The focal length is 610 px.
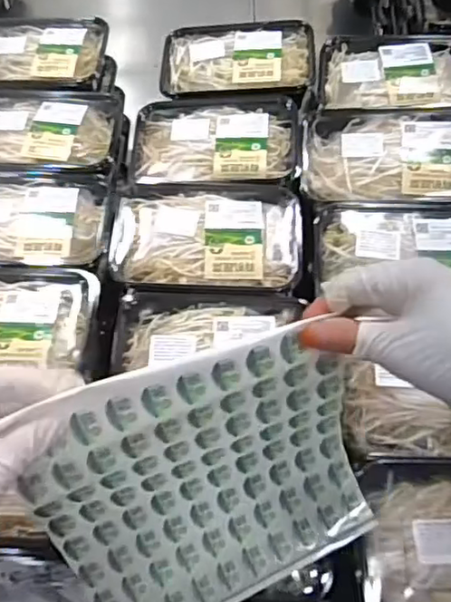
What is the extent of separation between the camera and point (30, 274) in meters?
0.608

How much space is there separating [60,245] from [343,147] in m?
0.320

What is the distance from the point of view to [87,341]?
21.99 inches

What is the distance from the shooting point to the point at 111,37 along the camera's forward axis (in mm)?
2327

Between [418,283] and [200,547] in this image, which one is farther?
[200,547]

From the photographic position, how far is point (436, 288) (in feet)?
1.103

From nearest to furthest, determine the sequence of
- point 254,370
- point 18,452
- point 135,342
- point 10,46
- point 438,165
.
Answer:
point 18,452 < point 254,370 < point 135,342 < point 438,165 < point 10,46

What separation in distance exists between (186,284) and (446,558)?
0.310m

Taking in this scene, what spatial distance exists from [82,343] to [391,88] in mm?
456

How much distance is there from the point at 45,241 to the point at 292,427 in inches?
13.24

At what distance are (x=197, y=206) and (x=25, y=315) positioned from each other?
7.93 inches

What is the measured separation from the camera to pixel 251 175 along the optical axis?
2.095 feet

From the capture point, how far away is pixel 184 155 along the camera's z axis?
659mm

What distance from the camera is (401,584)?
479 mm

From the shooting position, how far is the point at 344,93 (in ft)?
2.364

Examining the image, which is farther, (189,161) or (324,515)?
(189,161)

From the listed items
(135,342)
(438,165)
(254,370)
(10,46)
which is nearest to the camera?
(254,370)

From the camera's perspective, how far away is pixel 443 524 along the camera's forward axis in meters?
0.492

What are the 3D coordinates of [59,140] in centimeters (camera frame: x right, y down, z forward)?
(-19.2, -18.6, 68.4)

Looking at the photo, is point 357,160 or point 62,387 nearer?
point 62,387

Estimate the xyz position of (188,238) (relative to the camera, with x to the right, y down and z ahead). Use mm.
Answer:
(-37, -62, 599)

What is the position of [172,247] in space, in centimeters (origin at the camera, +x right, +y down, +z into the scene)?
(-5.3, -5.3, 59.7)

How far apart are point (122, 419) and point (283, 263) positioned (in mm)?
287
